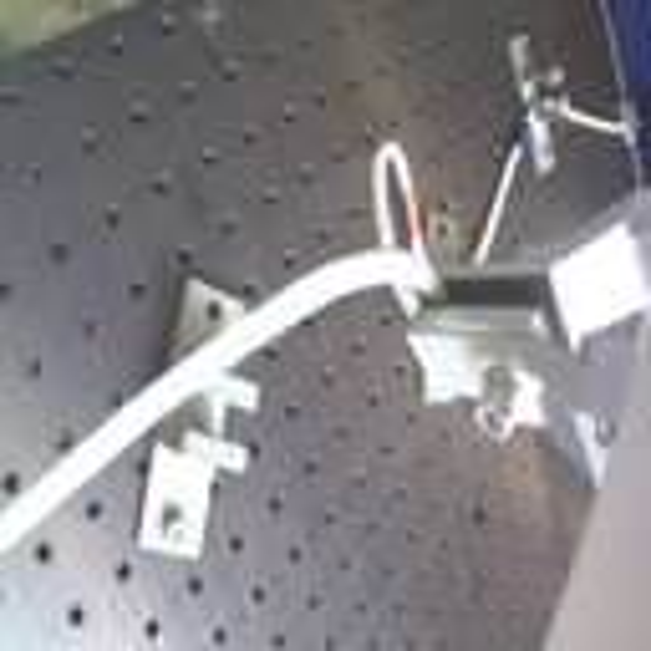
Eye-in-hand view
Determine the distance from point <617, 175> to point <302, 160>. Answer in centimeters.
~45.1cm
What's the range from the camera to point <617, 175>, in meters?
I'd estimate 0.542m.
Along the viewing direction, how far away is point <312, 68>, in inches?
Depth: 10.6in.
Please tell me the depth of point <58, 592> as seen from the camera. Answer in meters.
0.186m, roughly.
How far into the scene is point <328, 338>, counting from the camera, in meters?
Somewhere near 0.274m.
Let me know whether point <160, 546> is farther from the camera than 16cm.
yes
